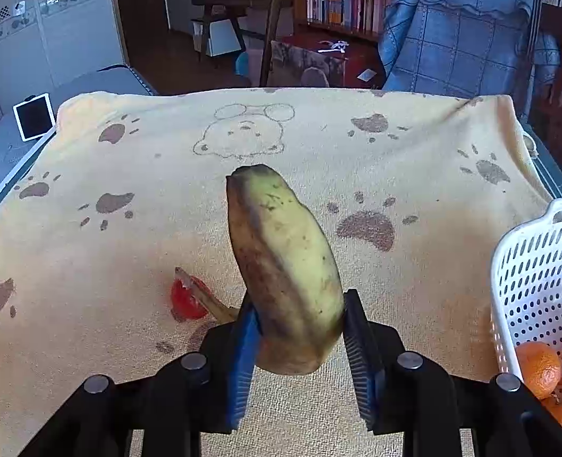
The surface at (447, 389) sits 6.3 cm from the camera.
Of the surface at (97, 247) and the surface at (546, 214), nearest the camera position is the surface at (546, 214).
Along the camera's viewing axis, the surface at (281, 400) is 17.9 cm out.
